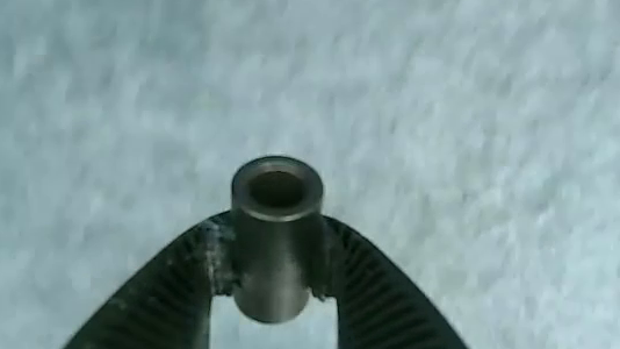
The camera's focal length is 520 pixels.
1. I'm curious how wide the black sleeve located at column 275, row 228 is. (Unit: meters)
0.02 m.
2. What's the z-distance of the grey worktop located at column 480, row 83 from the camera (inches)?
7 in.
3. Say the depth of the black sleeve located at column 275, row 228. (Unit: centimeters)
10 cm.
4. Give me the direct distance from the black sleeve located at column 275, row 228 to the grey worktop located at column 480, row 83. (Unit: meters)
0.10 m.
